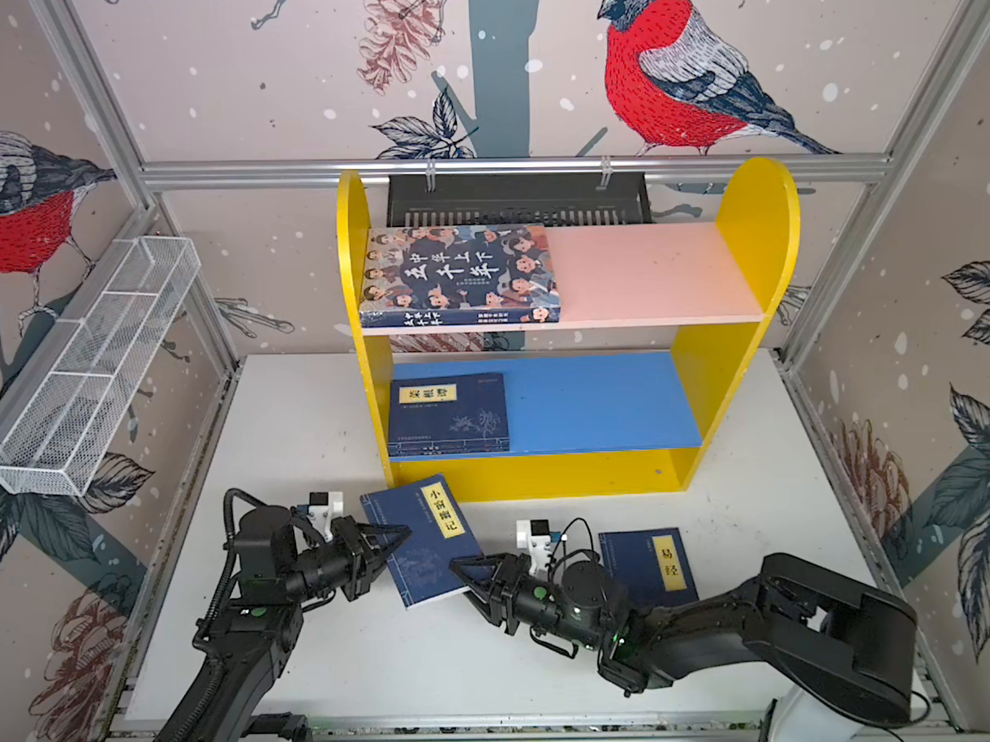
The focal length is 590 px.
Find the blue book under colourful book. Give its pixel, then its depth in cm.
(439, 415), 92.8 cm
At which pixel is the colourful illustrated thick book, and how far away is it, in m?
(417, 275), 0.723 m
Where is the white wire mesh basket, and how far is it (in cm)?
(52, 444), 70.6 cm
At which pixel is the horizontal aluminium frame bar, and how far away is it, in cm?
(808, 165), 93.7 cm
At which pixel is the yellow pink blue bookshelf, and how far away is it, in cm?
(652, 337), 125.2 cm
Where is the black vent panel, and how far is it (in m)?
(454, 200), 0.955 m
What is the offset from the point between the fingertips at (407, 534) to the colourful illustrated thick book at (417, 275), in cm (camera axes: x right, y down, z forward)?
2.2, -33.5, -8.0
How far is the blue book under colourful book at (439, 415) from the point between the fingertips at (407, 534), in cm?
20.7
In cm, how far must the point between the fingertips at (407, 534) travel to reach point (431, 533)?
3.2
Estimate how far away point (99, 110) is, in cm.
84.6
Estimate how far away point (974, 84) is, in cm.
81.5
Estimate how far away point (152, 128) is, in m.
0.903
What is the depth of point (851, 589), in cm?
49.5
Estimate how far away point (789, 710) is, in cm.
59.0
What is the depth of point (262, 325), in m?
1.202
